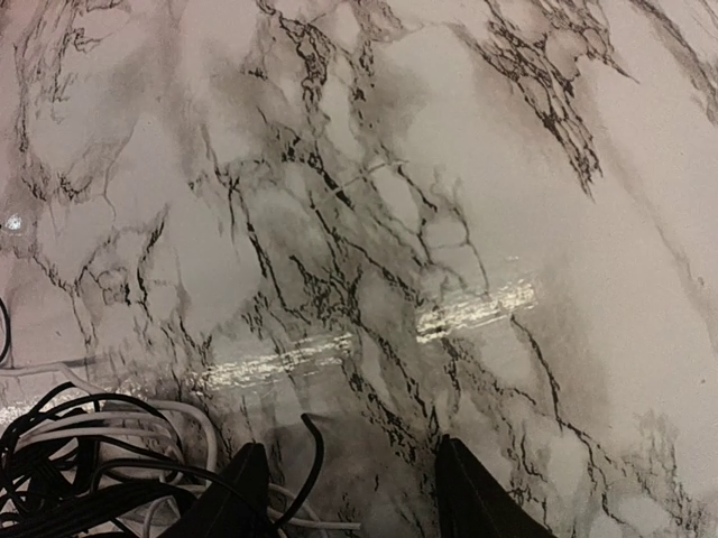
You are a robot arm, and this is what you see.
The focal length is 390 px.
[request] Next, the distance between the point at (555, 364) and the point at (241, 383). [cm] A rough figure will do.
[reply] about 9 cm
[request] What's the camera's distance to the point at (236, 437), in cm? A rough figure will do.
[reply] about 10 cm
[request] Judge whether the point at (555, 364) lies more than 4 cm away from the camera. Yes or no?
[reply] yes
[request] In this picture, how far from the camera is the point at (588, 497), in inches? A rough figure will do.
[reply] about 3 in
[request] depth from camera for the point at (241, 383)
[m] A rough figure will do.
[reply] about 0.10 m
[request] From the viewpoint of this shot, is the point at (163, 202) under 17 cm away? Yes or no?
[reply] yes
